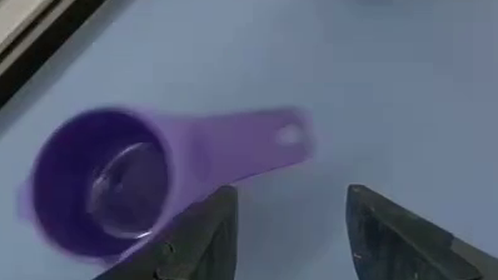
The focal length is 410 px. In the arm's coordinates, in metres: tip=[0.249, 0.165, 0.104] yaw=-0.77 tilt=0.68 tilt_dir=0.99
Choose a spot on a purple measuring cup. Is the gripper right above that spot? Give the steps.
Purple measuring cup: at (132, 164)
Spot straight below the gripper: (309, 232)
Gap right in the picture: about -0.099 m
Gap up in the picture: about 0.039 m
Picture right, in the arm's axes = (cos(yaw), sin(yaw)) = (cos(-0.77), sin(-0.77)) = (0.718, -0.696)
Picture up, in the arm's axes = (-sin(yaw), cos(yaw)) = (0.696, 0.718)
Move = gap right * picture right + gap up * picture up = -0.099 * (0.718, -0.696) + 0.039 * (0.696, 0.718) = (-0.044, 0.097) m
New position = tip + move = (0.249, 0.165) + (-0.044, 0.097) = (0.205, 0.262) m
Length of the move = sqrt((-0.044)^2 + 0.097^2) = 0.107 m
Lined up (within 0.02 m)? 0.107 >= 0.02, so no
